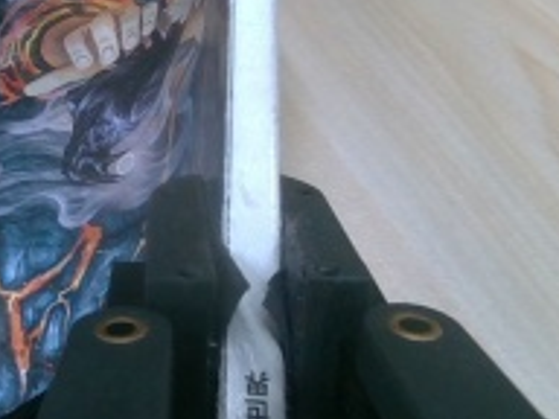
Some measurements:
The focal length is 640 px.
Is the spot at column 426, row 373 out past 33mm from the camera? yes
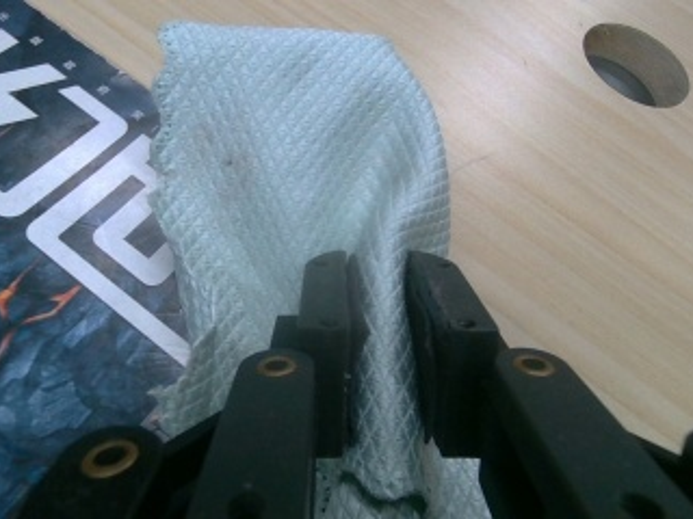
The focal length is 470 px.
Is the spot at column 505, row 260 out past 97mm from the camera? yes
